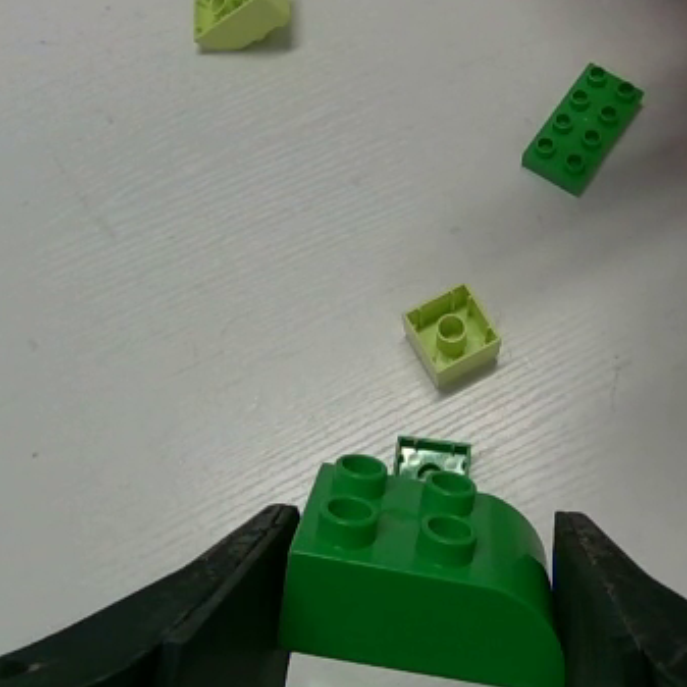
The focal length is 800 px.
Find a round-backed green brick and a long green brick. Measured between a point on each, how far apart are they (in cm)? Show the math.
Round-backed green brick: pixel (420, 584), depth ~ 12.0 cm
Long green brick: pixel (586, 127), depth ~ 38.6 cm
Difference across the image ~ 18.5 cm
Depth difference = 38.6 - 12.0 = 26.6 cm
Straight-line distance = sqrt(difference across the image**2 + depth difference**2) = sqrt(18.5**2 + 26.6**2) = 32.4 cm
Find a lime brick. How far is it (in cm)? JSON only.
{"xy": [455, 337], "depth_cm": 35.6}
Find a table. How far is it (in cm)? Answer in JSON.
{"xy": [64, 308], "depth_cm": 36.6}
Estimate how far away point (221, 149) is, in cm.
38.9
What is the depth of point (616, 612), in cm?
9.4
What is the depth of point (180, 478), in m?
0.347
